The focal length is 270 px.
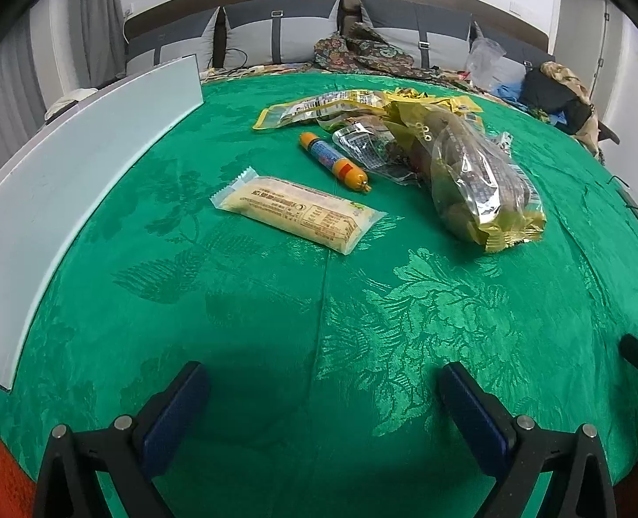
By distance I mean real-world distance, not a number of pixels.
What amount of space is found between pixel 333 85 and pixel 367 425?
0.499 meters

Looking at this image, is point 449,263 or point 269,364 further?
point 449,263

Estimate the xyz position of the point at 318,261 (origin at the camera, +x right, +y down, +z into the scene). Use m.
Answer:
(0.000, 0.001, 0.146)

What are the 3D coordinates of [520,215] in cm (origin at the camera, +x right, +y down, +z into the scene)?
(11.9, -2.9, 12.7)

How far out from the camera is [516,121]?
0.403m

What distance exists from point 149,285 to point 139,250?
1.47 inches

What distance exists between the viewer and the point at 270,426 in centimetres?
9.1

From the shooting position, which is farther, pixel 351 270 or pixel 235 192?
pixel 235 192

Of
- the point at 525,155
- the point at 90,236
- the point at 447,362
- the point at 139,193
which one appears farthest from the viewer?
the point at 525,155

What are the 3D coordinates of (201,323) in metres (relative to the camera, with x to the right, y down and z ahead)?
(-0.058, 0.030, 0.121)

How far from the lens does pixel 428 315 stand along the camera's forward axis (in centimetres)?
12.4

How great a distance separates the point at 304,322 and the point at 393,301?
0.045 m

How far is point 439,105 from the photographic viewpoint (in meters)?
0.277

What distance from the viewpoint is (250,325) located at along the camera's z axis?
121 millimetres

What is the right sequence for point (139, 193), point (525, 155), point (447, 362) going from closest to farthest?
point (447, 362) → point (139, 193) → point (525, 155)

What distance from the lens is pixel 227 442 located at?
0.282 ft

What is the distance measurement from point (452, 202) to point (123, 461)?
0.180m

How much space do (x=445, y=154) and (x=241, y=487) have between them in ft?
0.634

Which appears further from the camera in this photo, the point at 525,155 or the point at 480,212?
the point at 525,155

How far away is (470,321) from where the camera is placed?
4.76 inches

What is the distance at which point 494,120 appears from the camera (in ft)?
1.214

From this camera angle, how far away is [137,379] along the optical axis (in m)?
0.100

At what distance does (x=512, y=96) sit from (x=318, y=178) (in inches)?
55.34
